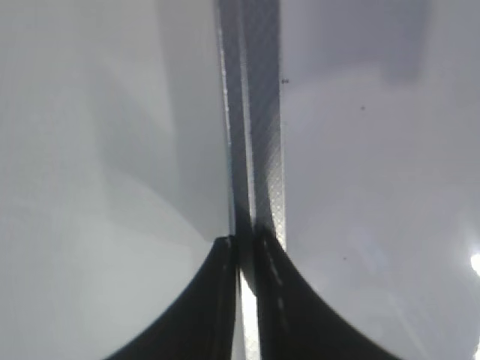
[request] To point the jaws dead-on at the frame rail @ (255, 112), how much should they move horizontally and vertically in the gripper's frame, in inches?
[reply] 0.1 inches right and 1.8 inches up
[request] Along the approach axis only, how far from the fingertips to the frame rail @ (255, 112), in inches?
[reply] 0.7 inches
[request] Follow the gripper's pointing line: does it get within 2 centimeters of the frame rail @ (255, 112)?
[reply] no
